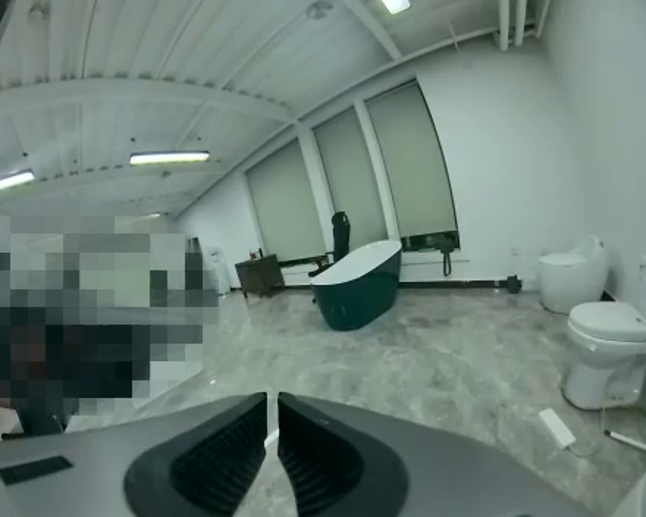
Judging by eye, the surface at (134, 419) is 0.98 m from the camera.
From the lens, the surface at (223, 241) is about 5.07 m away.
Between the surface at (140, 401) and the surface at (380, 315), the object deeper in the scene is the surface at (380, 315).
Going straight from the surface at (134, 419) to the surface at (223, 241) covers 4.54 m.
Judging by eye, the surface at (379, 207) is 3.17 m from the camera.
The estimated depth of the surface at (298, 225) from the camera is 3.94 m.
